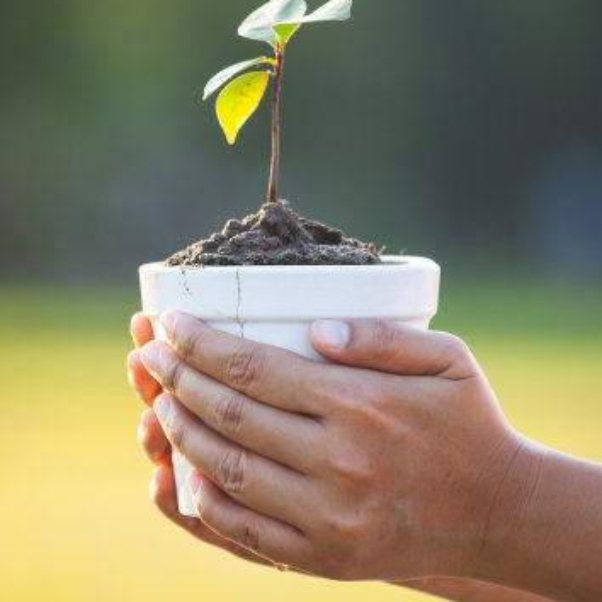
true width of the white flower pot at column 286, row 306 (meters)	0.109
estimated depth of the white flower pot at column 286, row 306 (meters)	0.540
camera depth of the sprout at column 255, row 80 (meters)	0.604
